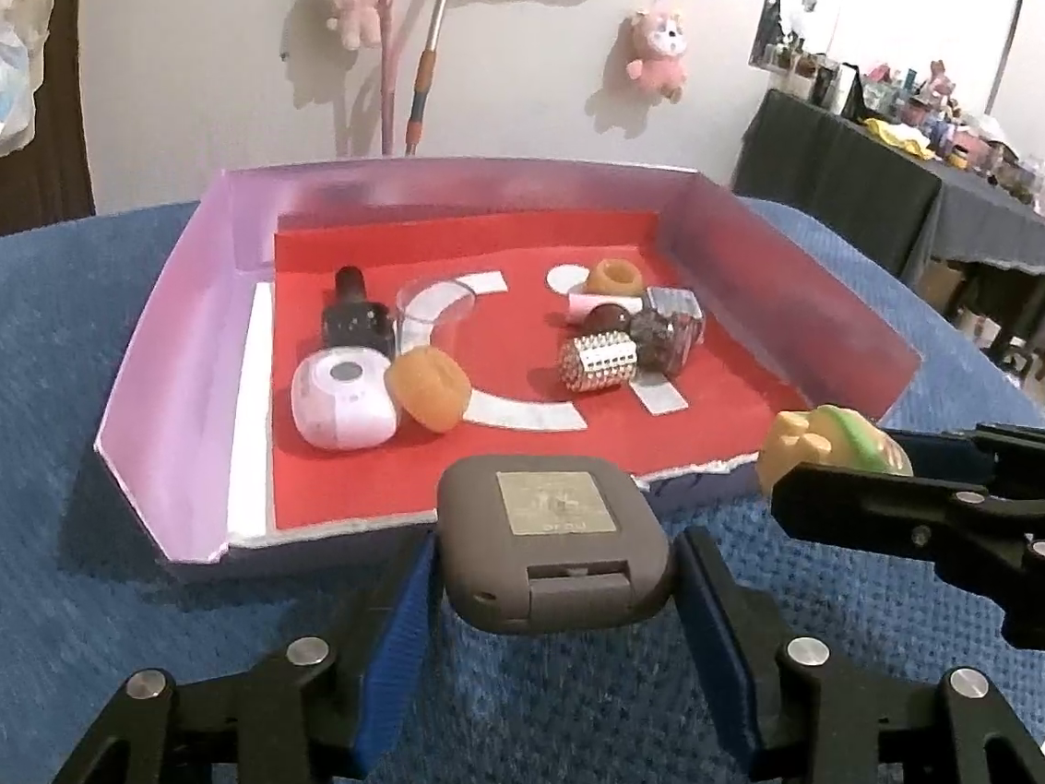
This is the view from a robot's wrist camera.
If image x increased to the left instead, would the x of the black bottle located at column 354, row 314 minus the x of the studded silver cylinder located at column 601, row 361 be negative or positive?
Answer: positive
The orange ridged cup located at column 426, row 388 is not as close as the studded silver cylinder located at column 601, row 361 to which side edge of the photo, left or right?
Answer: right
